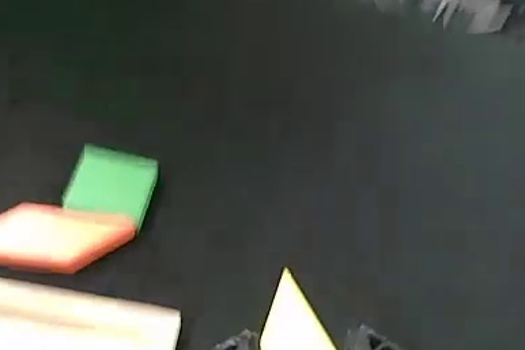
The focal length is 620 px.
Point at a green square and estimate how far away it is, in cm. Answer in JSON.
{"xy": [112, 183], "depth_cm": 29.2}
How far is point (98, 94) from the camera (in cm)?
32.0
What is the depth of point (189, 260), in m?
0.280
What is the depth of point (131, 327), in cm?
25.9
